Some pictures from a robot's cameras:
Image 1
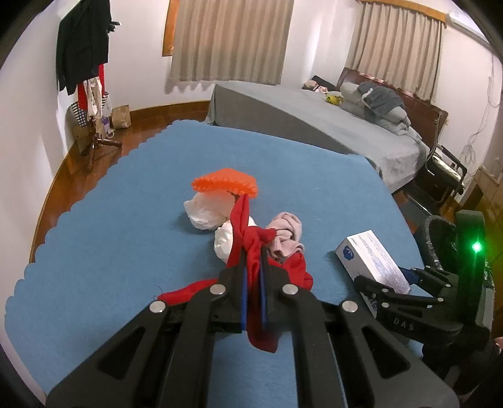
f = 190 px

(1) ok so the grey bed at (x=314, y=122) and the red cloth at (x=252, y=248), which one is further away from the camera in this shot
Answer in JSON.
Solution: {"estimate": "grey bed"}
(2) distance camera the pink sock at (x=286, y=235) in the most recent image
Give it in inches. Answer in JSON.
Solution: {"estimate_in": 7.8}
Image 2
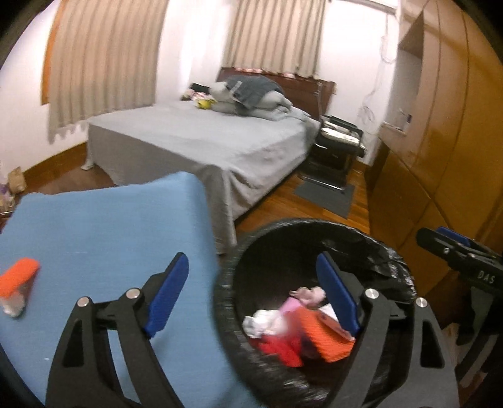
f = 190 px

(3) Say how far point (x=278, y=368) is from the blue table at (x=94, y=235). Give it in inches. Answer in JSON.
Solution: {"estimate_in": 13.1}
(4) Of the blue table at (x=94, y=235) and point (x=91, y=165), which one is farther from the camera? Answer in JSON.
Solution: {"estimate": "point (x=91, y=165)"}
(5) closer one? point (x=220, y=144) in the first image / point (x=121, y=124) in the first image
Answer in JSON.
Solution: {"estimate": "point (x=220, y=144) in the first image"}
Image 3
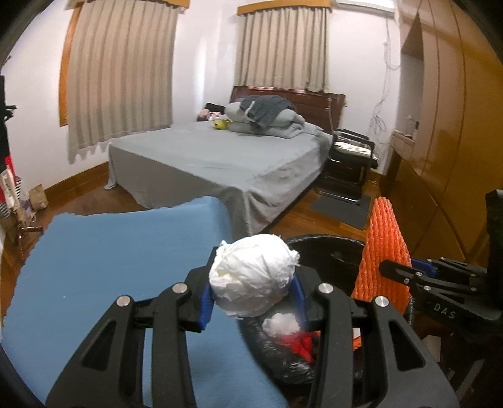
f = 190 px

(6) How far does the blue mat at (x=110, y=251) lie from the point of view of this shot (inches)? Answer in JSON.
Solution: {"estimate_in": 13.1}
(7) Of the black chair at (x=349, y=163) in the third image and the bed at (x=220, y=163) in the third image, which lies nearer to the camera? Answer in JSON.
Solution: {"estimate": "bed"}
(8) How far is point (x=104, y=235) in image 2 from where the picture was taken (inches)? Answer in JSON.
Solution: {"estimate_in": 10.0}
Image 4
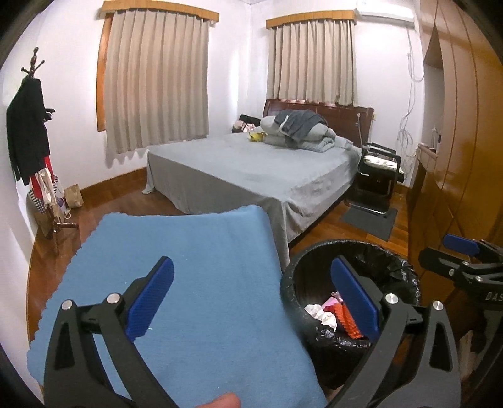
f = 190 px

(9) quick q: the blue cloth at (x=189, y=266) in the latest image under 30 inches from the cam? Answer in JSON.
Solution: {"estimate": true}
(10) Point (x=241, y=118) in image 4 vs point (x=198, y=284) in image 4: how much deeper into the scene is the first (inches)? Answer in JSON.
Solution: {"estimate_in": 115.2}
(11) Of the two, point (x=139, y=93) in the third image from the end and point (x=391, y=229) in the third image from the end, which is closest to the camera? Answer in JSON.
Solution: {"estimate": "point (x=391, y=229) in the third image from the end"}
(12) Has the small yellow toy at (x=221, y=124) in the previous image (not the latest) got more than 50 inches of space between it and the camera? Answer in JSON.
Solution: {"estimate": true}
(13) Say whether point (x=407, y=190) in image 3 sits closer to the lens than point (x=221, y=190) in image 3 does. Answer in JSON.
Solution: {"estimate": false}
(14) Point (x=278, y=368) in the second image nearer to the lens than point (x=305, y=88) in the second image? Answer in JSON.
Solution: {"estimate": true}
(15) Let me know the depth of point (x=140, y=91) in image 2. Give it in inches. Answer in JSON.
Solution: {"estimate_in": 75.9}
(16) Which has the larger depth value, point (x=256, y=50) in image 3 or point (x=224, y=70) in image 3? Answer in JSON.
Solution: {"estimate": "point (x=224, y=70) in image 3"}
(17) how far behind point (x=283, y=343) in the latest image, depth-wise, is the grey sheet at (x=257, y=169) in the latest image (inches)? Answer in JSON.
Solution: {"estimate_in": 36.6}
